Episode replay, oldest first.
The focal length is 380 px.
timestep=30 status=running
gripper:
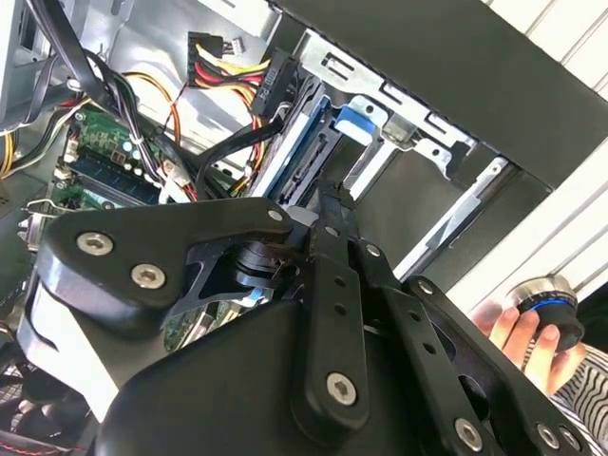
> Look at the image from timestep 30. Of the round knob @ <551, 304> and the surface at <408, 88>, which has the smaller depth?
the surface at <408, 88>
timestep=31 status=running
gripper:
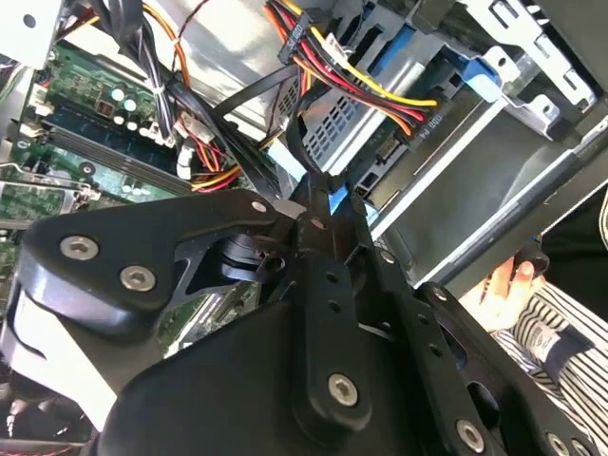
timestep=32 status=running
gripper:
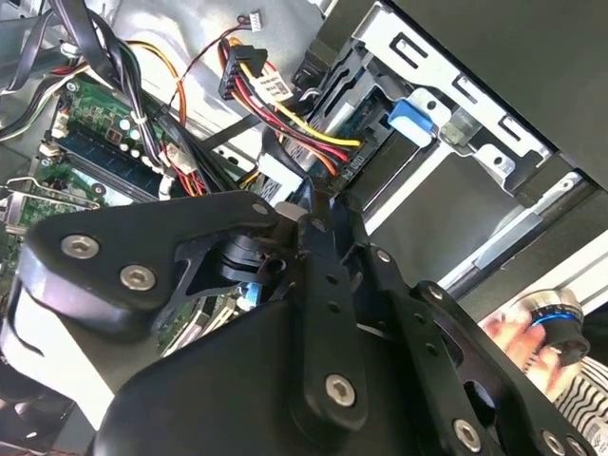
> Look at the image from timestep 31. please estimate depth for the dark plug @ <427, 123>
roughly 152 millimeters
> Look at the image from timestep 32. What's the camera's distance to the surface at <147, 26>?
roughly 264 millimeters
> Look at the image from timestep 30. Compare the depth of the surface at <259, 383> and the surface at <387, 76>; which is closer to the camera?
the surface at <259, 383>
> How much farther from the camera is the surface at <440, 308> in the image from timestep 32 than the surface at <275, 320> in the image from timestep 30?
31 millimeters
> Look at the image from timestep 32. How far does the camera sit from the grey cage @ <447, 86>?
roughly 120 millimeters
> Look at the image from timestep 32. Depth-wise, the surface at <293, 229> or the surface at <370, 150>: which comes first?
the surface at <293, 229>
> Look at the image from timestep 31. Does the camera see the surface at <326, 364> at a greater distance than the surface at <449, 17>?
no
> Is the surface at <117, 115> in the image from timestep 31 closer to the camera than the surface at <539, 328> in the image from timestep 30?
yes
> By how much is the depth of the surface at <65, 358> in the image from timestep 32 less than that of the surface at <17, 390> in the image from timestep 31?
219 millimeters
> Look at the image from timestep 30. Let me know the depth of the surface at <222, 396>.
roughly 59 millimeters
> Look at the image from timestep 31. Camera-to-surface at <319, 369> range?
roughly 64 millimeters
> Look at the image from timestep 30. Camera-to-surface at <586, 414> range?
roughly 639 millimeters
